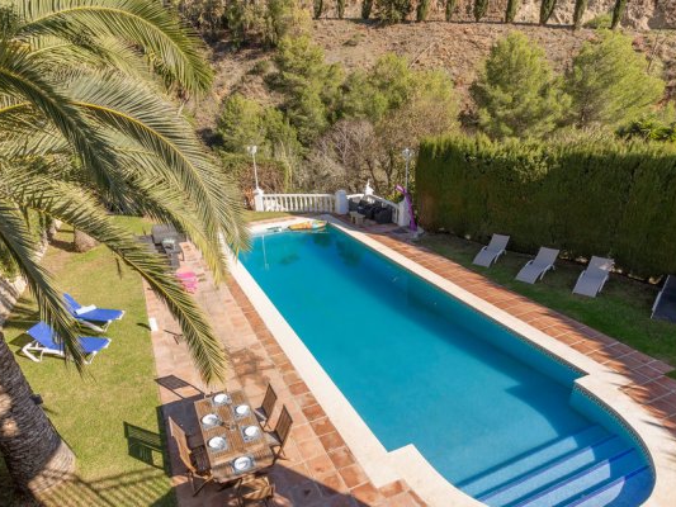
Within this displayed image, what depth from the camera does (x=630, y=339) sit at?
8513mm

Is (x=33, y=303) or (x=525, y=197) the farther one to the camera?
(x=525, y=197)

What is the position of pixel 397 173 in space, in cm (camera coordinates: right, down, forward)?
(333, -459, 2344)

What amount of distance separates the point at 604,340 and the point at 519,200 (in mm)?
5633

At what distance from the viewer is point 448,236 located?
15764mm

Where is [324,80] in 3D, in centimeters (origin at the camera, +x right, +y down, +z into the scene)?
(-122, -1415, 3318)

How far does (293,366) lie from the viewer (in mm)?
7762

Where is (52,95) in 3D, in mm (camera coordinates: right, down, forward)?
(-2050, -1134, 2772)

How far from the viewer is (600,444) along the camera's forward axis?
6576mm

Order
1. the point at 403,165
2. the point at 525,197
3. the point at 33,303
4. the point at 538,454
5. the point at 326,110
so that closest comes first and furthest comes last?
the point at 538,454 → the point at 33,303 → the point at 525,197 → the point at 403,165 → the point at 326,110

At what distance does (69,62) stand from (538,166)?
11831mm

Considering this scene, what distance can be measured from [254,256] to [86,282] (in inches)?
236

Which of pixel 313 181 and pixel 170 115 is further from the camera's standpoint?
pixel 313 181

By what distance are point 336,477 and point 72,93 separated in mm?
5280

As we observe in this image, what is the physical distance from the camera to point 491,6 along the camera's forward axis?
51939 millimetres

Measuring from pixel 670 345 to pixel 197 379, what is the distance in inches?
354

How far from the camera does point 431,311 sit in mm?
11037

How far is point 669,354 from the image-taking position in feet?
26.2

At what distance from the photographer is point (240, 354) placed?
810 cm

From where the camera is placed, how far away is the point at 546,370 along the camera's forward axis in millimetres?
8273

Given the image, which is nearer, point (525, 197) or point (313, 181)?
point (525, 197)

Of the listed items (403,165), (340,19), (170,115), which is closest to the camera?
(170,115)

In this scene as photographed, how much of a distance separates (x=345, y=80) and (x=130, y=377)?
1262 inches
